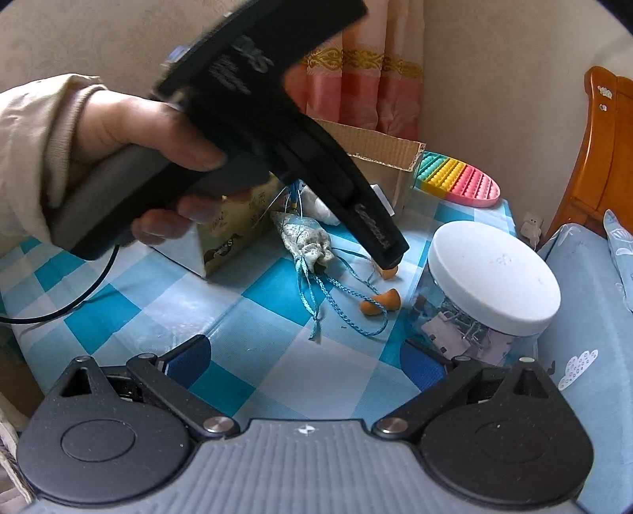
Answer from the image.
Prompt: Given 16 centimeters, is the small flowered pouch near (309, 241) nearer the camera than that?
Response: no

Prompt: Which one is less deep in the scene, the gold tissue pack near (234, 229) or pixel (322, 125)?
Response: the gold tissue pack near (234, 229)

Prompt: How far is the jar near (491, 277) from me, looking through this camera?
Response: ~14.5 centimeters

